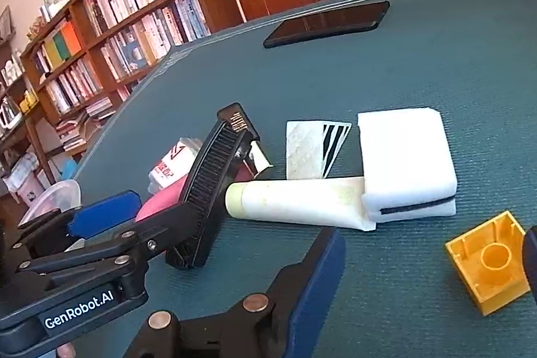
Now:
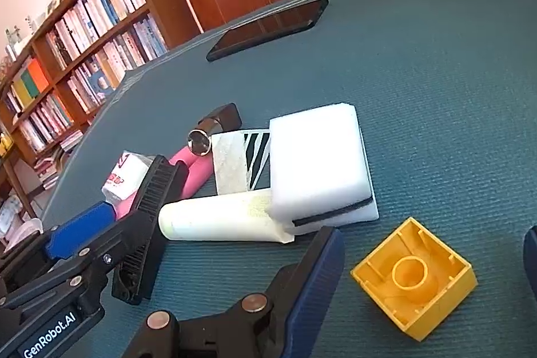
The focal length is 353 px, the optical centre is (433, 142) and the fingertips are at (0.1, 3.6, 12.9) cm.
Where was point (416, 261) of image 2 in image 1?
[503, 248]
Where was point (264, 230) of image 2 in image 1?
[345, 216]
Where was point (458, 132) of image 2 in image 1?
[526, 145]
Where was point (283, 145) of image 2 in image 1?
[372, 139]
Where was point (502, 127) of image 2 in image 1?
out of view
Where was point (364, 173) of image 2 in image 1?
[451, 173]
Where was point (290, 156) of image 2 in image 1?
[380, 151]
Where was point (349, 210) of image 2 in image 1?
[431, 204]
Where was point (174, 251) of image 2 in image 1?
[237, 229]
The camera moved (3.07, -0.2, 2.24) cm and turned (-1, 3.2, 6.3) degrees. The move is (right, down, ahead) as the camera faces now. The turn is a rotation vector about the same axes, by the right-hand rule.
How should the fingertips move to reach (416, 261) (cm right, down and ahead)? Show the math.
Same point in image 1: (503, 248)
Lens distortion: small
Without the rotation = (503, 248) rotated by (1, -3.2, -6.3) degrees = (493, 233)
Shift in x = 493 - 416 = 77 px
Pixels from centre = 493 - 433 = 60 px
Depth = (focal length * move right - pixels from centre * move ahead) / shift = (353 * 3.07 - 60 * 2.24) / 77 = (1083.71 - 134.4) / 77 = 949.31 / 77 = 12.3 cm
Right of the camera ~ -0.6 cm
Down from the camera ~ 4.3 cm
Offset = (right, down, depth) - fingertips = (-0.6, 4.3, 12.3) - (0.1, 3.6, 12.9) = (-0.7, 0.7, -0.6) cm
Is that point where the fingertips would close? yes
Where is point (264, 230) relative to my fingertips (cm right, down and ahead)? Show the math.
Same point in image 1: (345, 216)
Lens distortion: too large to triangulate
Estimated depth ~ 15.8 cm
Right of the camera ~ -8.4 cm
Down from the camera ~ 4.4 cm
Offset = (right, down, depth) - fingertips = (-8.4, 4.4, 15.8) - (0.1, 3.6, 12.9) = (-8.5, 0.8, 2.9) cm
Is that point where the fingertips would close? no
